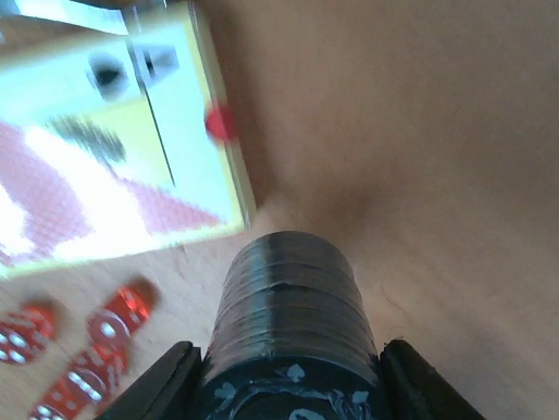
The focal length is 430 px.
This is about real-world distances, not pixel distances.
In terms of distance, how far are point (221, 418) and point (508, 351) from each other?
12.9cm

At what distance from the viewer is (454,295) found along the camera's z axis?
15.2 cm

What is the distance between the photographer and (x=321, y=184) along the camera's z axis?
147 mm

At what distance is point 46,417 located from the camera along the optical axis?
16.4 centimetres

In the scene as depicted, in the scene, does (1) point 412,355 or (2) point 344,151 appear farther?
(2) point 344,151

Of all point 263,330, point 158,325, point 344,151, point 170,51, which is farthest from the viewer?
point 158,325

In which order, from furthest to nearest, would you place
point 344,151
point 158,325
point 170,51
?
point 158,325 → point 344,151 → point 170,51

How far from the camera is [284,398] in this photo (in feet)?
0.220

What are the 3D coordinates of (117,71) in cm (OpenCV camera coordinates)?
(-4.7, -4.0, 12.3)

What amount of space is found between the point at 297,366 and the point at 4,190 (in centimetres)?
11.8

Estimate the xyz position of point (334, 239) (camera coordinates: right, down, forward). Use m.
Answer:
(0.020, 0.011, 0.151)

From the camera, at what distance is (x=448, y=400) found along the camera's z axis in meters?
0.064

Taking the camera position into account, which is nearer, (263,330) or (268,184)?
(263,330)

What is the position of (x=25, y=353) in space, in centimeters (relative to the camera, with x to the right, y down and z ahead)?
(-9.5, 5.3, 15.8)

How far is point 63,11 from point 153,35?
0.037 metres

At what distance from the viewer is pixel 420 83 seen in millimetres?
135

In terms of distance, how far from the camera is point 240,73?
0.140 metres

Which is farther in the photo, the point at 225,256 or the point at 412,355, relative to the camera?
the point at 225,256

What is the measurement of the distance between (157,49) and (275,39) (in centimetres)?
3.8

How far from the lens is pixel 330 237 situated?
0.496 feet

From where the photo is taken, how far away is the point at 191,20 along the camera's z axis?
0.118 metres

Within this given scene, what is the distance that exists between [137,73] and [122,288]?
0.082m

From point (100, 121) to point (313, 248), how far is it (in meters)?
0.074
